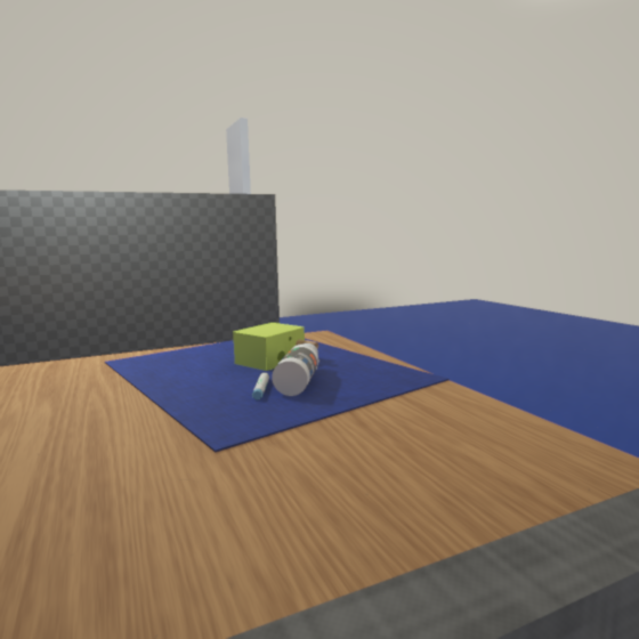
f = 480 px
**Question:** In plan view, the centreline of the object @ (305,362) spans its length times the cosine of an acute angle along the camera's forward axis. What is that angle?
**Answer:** 9°

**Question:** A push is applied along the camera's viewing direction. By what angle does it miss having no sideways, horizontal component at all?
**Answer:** 80°

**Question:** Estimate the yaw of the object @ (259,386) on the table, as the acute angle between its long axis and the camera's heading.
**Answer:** 1°

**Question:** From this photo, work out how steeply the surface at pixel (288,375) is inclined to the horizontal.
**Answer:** 90°

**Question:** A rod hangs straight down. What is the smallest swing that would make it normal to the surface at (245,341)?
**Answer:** 90°

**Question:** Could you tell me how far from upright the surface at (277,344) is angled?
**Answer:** 0°

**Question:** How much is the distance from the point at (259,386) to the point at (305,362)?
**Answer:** 0.06 m

